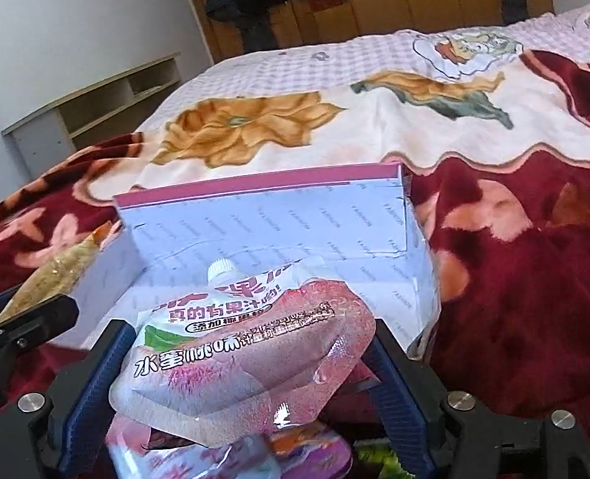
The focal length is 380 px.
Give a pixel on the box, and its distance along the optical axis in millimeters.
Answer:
(280, 218), 329 millimeters

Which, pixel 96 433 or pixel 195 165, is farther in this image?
pixel 195 165

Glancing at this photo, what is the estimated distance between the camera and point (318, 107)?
0.697m

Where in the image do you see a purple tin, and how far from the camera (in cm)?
(304, 466), 16.3 cm

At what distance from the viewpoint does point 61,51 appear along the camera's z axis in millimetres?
1626

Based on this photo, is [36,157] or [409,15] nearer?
[36,157]

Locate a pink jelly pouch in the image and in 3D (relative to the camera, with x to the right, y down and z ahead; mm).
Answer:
[242,355], at (-12, 27, 87)

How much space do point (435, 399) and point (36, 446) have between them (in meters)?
0.087

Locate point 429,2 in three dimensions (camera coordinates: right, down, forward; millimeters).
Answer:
(1027, -1675, 2258)

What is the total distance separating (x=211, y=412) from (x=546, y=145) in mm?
446

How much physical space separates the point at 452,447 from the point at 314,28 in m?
3.400

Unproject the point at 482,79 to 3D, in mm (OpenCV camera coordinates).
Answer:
(385, -313, 656)

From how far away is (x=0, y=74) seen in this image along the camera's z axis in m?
1.263

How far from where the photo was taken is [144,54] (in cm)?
234.2

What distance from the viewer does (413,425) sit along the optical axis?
0.076 metres

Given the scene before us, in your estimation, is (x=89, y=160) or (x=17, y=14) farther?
(x=17, y=14)

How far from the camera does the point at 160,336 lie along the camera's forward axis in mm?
99

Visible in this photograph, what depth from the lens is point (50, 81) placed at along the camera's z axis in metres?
1.566

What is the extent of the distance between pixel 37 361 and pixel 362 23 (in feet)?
9.371

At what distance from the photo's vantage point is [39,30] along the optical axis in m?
1.460
